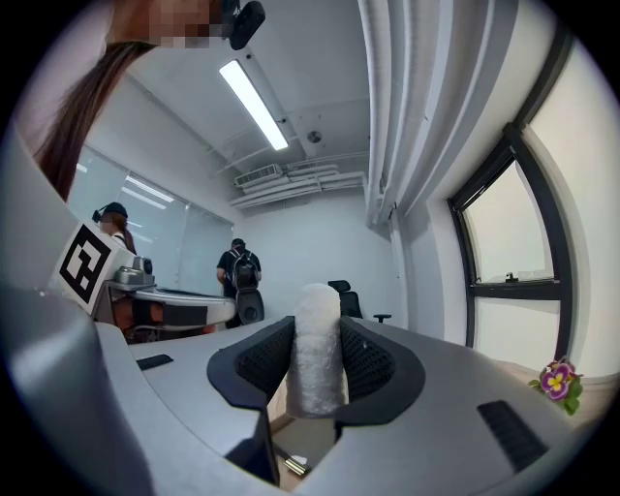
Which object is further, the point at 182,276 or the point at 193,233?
the point at 193,233

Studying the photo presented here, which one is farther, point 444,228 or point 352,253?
point 352,253

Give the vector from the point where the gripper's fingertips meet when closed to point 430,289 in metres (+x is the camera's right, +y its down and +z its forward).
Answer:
(1.176, 0.382, 1.143)

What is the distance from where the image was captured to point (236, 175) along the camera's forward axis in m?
2.95

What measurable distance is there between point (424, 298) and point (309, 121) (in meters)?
2.76

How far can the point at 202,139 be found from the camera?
1.89 meters

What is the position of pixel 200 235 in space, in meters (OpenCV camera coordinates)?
(-2.022, -0.191, 2.138)

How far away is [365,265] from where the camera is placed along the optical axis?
2.24 meters

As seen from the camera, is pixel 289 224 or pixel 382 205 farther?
pixel 289 224

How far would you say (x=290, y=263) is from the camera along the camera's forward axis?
2.60 metres

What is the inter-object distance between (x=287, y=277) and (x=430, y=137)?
8.634 feet

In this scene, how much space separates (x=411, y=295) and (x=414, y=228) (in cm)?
87.3

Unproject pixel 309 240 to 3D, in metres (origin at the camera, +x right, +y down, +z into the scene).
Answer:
(-0.127, -0.110, 2.594)

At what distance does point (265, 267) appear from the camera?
2716 millimetres

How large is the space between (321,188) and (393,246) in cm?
150.0

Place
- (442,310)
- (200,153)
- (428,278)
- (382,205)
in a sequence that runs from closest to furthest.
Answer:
(442,310) → (428,278) → (382,205) → (200,153)

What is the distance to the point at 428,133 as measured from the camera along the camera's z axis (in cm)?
71.0

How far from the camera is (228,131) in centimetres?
176.0

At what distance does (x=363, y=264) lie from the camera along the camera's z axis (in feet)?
7.38

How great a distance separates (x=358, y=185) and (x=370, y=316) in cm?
211.0

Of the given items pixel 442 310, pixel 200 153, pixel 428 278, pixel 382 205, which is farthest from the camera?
pixel 200 153

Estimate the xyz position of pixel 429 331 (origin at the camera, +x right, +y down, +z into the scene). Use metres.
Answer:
(1.193, 0.899, 1.187)

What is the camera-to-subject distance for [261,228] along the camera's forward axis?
9.760 ft

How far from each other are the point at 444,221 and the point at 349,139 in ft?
6.25

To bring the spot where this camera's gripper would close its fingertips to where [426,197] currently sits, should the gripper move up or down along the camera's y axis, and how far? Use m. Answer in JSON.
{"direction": "up", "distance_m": 0.535}

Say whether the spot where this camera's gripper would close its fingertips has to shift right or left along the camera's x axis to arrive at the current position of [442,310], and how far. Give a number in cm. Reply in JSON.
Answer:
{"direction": "right", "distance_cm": 112.4}

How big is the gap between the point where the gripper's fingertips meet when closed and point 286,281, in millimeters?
2561
